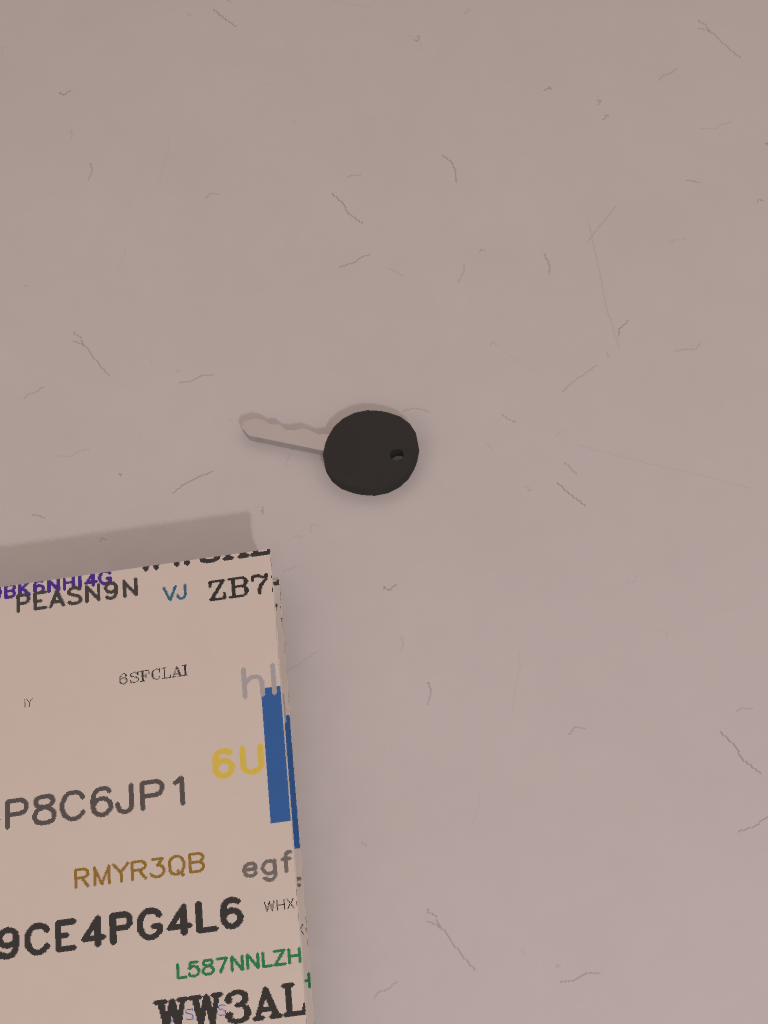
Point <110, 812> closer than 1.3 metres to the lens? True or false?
True.
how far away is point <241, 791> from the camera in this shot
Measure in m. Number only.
0.672
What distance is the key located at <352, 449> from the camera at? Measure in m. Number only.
0.743
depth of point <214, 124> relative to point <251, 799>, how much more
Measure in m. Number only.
0.152
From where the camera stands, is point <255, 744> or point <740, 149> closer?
point <255, 744>
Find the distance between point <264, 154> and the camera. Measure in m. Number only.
0.813
